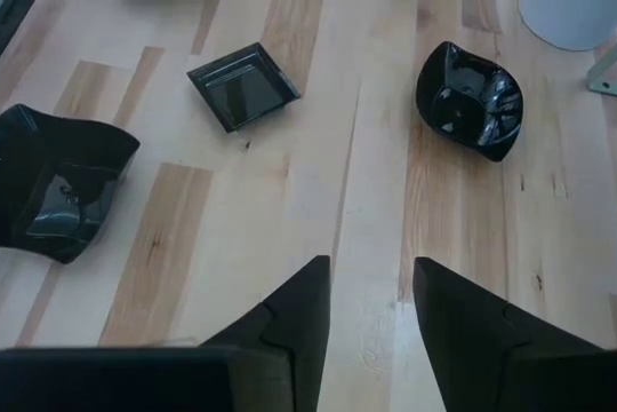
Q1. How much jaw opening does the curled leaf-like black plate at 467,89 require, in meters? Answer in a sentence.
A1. The estimated width of the curled leaf-like black plate at 467,89 is 0.085m.

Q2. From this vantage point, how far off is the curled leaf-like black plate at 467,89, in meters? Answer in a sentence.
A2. The range from the camera to the curled leaf-like black plate at 467,89 is 0.296m.

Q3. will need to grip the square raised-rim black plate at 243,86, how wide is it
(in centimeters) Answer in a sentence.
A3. Measured across, the square raised-rim black plate at 243,86 comes to 6.1cm.

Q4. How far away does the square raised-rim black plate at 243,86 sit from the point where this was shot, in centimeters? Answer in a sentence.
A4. Along the camera's viewing axis, the square raised-rim black plate at 243,86 is 28.5cm out.

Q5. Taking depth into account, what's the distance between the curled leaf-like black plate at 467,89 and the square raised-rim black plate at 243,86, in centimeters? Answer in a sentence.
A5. The direct distance between the curled leaf-like black plate at 467,89 and the square raised-rim black plate at 243,86 works out to 17.7cm.

